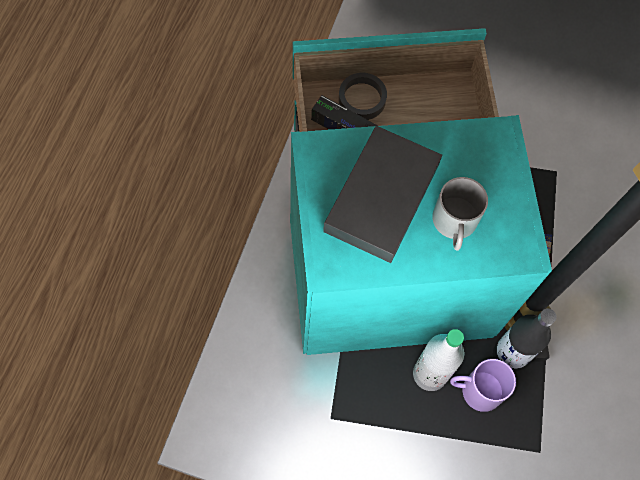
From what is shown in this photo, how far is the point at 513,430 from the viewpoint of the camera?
6.047 feet

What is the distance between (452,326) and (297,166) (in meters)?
0.492

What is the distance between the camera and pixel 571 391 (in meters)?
1.880

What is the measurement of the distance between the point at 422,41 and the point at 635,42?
0.791 m

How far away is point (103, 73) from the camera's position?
298.0cm

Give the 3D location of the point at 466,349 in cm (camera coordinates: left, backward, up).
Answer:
(-32.1, -190.4, -24.0)

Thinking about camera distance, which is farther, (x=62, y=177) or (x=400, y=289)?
(x=62, y=177)

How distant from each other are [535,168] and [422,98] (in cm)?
43.1

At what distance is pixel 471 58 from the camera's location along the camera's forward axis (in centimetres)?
178.0

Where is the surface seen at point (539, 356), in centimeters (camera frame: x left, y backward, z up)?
(-47.3, -187.2, -25.1)

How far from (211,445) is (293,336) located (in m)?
0.289

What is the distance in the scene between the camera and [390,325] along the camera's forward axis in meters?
1.731

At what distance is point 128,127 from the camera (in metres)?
2.908

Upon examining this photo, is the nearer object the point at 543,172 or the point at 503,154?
the point at 503,154

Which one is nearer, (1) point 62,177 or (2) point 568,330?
(2) point 568,330

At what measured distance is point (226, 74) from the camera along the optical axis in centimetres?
299.6

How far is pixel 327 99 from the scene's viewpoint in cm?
173.0

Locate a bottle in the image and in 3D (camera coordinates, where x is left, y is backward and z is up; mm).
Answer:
(439, 360), at (-231, -1677, -232)
